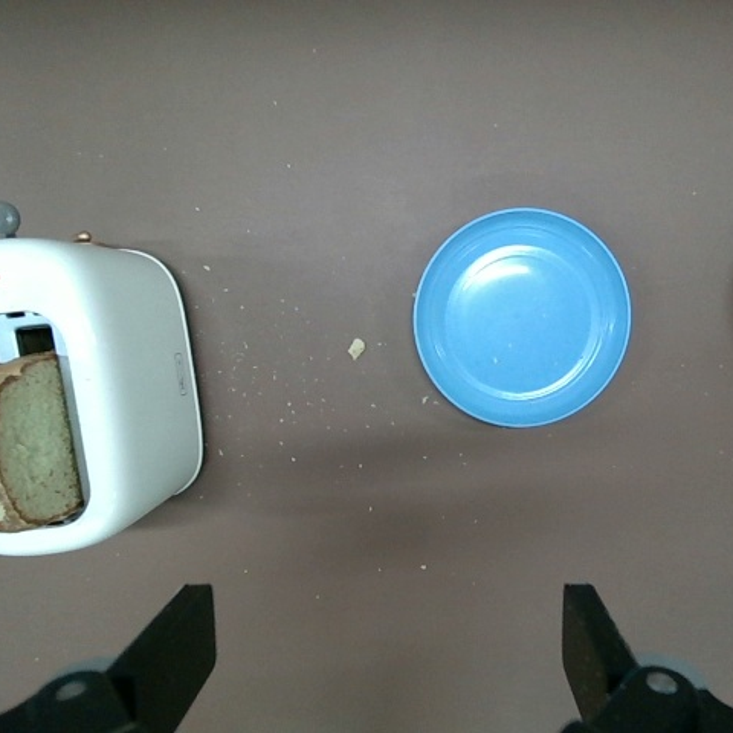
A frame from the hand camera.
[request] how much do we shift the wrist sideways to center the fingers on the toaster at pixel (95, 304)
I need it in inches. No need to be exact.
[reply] 9 inches left to line up with the toaster at pixel (95, 304).
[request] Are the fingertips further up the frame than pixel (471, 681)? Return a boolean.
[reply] True.
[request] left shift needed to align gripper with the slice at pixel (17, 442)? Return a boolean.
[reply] True
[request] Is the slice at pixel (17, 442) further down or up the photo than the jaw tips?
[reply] The slice at pixel (17, 442) is further up in the photo.
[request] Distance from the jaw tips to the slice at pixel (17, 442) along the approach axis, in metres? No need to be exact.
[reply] I'd say 0.20 metres.
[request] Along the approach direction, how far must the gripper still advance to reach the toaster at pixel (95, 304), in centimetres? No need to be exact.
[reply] Approximately 25 centimetres.
